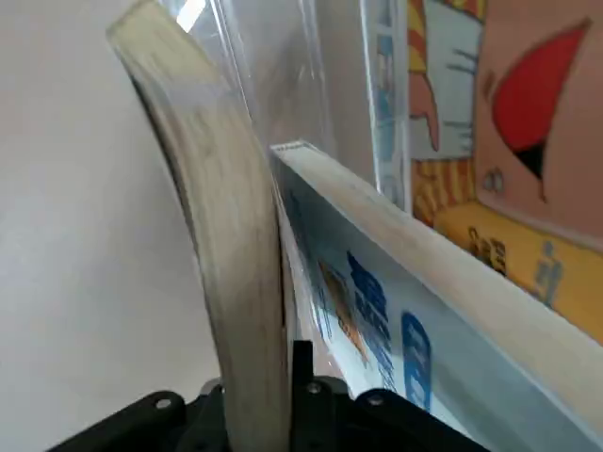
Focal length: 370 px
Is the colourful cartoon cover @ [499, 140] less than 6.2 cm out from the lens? no
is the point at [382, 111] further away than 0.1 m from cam yes
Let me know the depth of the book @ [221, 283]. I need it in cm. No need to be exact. 9 cm
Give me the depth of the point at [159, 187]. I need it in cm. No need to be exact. 33 cm
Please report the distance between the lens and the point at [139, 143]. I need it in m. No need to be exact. 0.30 m
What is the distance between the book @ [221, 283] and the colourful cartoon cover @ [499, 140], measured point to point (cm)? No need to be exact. 8 cm
